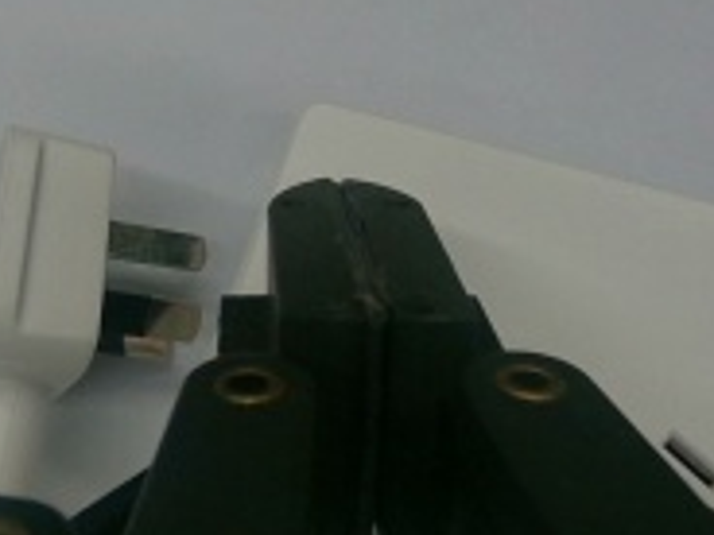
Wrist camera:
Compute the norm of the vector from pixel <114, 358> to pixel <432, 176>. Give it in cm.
6 centimeters
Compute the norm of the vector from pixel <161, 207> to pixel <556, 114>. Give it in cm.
8 centimeters
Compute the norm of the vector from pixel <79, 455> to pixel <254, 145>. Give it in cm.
7 centimeters
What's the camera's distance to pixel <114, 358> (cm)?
14 centimeters
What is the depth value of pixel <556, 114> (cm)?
18 centimeters
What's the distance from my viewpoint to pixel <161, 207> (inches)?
6 inches
